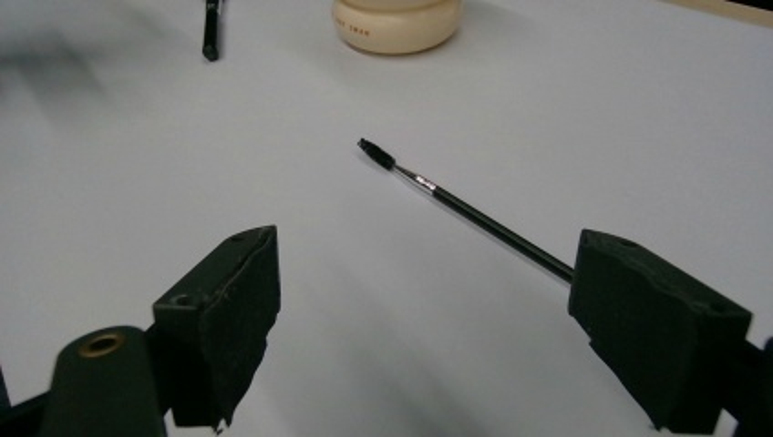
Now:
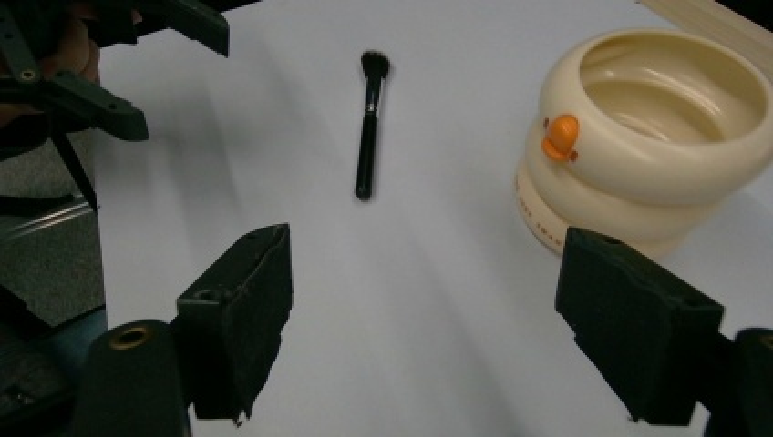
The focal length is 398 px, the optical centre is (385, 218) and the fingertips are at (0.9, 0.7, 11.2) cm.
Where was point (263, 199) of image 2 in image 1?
[129, 85]
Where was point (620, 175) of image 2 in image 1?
out of view
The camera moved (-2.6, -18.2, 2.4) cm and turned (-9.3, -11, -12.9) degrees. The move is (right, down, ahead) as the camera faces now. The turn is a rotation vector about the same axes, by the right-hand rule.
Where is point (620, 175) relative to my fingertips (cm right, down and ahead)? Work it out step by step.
Same point in image 1: out of view, so can't triangulate
Depth by eye ≈ 16.8 cm
Right of the camera = (x − centre x) × depth ÷ focal length = (620 − 385) × 16.8 ÷ 398 = 9.9 cm
Down from the camera = (y − centre y) × depth ÷ focal length = (175 − 218) × 16.8 ÷ 398 = -1.8 cm
Offset = (right, down, depth) − fingertips = (9.9, -1.8, 16.8) − (0.9, 0.7, 11.2) = (9.0, -2.5, 5.6) cm
Between the fingers? no
